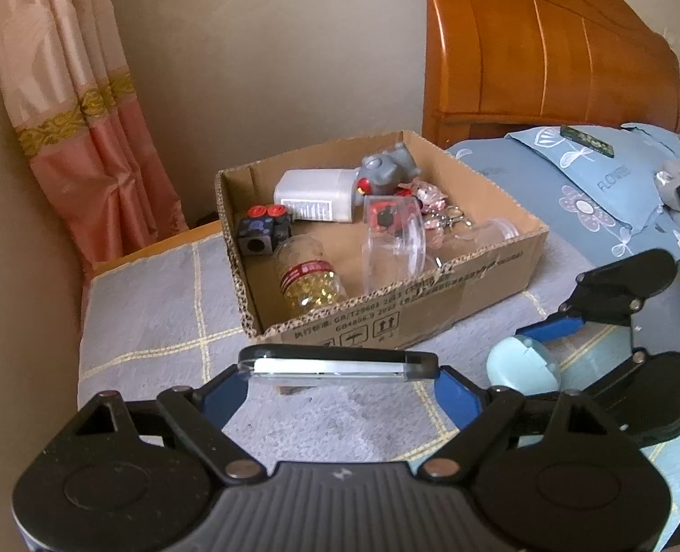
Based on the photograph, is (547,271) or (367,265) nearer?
(367,265)

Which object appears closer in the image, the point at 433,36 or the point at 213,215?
the point at 433,36

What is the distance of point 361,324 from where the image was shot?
211 mm

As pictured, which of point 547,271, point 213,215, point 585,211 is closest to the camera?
point 547,271

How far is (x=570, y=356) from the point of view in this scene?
23.8cm

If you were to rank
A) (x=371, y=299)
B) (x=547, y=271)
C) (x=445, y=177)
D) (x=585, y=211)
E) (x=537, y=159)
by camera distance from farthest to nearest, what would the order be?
(x=537, y=159)
(x=585, y=211)
(x=445, y=177)
(x=547, y=271)
(x=371, y=299)

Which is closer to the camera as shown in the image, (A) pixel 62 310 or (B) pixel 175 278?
(B) pixel 175 278

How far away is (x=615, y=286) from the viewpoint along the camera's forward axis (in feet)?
0.55

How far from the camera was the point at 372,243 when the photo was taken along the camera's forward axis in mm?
235

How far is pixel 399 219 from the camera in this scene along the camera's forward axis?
0.24 metres

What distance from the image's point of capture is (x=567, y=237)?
51.5cm

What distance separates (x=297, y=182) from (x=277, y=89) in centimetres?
55.4

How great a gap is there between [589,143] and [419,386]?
805 millimetres

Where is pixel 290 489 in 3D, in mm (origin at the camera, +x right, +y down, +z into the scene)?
(-9, 39, 52)

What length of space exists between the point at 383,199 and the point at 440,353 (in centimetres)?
12.9

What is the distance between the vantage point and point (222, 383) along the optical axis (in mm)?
113

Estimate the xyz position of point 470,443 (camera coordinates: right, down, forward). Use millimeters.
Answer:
(30, 38, 65)

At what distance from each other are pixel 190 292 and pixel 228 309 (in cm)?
5.1

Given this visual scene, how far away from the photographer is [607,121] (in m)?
0.85

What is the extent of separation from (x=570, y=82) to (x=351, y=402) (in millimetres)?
1115

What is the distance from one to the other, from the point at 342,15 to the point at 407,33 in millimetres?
189

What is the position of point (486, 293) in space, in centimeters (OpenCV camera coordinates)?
(12.0, 1.4, 25.8)

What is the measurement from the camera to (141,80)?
60.2 cm
